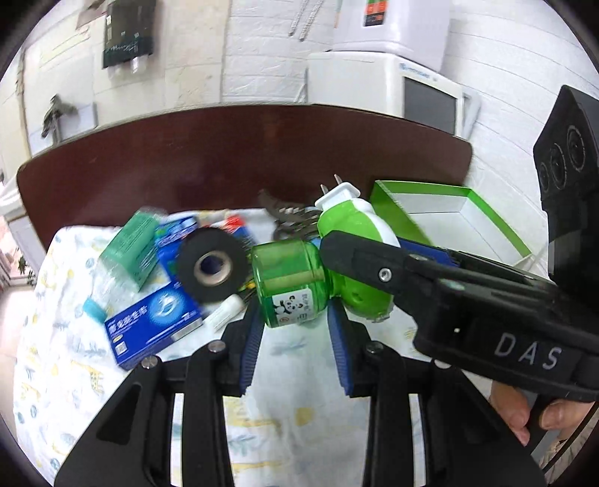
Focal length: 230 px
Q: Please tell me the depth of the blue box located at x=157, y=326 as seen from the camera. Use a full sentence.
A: Measured from the camera, the blue box located at x=157, y=326 is 169 mm away.
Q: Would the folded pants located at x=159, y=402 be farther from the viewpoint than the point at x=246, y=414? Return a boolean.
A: I don't see any folded pants in this image.
